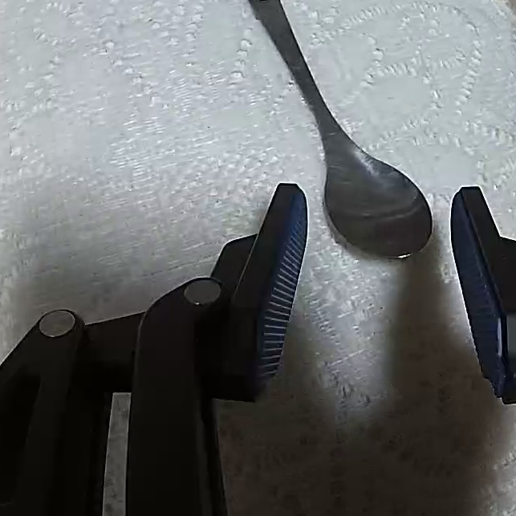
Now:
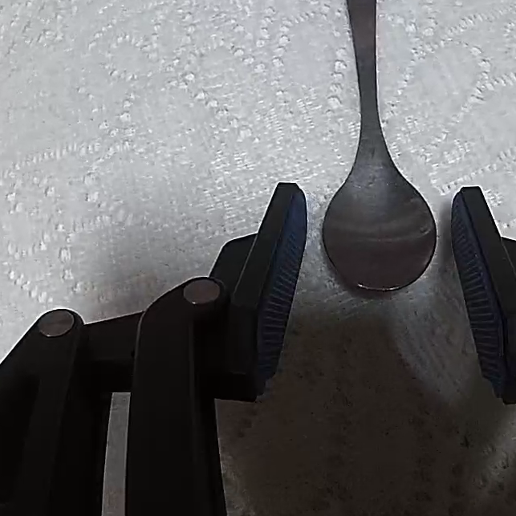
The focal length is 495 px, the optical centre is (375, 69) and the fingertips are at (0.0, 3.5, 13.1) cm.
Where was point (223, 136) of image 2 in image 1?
[136, 100]
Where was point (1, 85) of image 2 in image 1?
out of view
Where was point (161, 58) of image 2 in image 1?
[85, 25]
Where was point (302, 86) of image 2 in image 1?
[210, 60]
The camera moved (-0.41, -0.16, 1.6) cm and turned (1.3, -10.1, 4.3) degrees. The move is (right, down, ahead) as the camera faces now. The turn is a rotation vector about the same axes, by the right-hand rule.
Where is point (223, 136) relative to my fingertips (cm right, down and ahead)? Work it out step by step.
Same point in image 1: (136, 100)
Lens distortion: too large to triangulate
Estimated depth ~ 14.0 cm
Right of the camera ~ -4.5 cm
Down from the camera ~ 1.9 cm
From the fingertips = (right, down, depth) - fingertips = (-4.5, 1.9, 14.0) - (0.0, 3.5, 13.1) = (-4.5, -1.6, 0.9) cm
Would the fingertips close on that exact spot? maybe
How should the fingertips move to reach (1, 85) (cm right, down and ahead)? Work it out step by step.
Same point in image 1: out of view, so can't triangulate
Estimated depth ~ 14.6 cm
Right of the camera ~ -14.0 cm
Down from the camera ~ 0.6 cm
From the fingertips = (right, down, depth) - fingertips = (-14.0, 0.6, 14.6) - (0.0, 3.5, 13.1) = (-14.0, -2.9, 1.5) cm
Would the fingertips close on that exact spot? no
